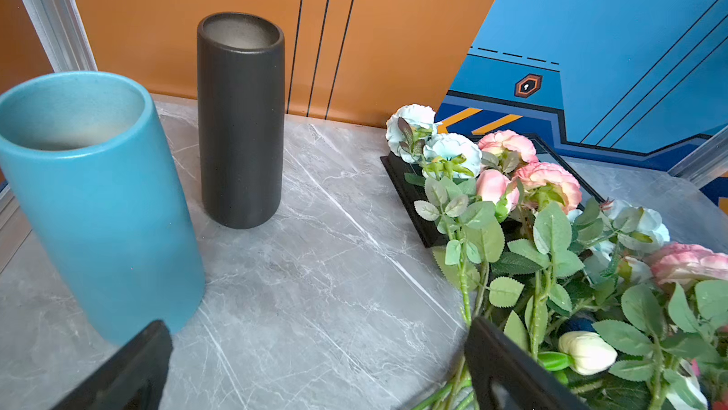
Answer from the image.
If the black cylinder vase at (240, 120) stays put and the teal cylinder vase at (97, 202) is nudged sideways toward it, is the teal cylinder vase at (97, 202) nudged left or right?
Answer:
Right.
If I widen the canvas only on the side opposite where the teal cylinder vase at (97, 202) lies relative to the gripper, do I extend the right or left edge?
Answer:
Right.
Using the usual image convention with the origin at the top-left corner, which has a smaller row index: the black cylinder vase at (240, 120) or the teal cylinder vase at (97, 202)?
Answer:
The black cylinder vase.
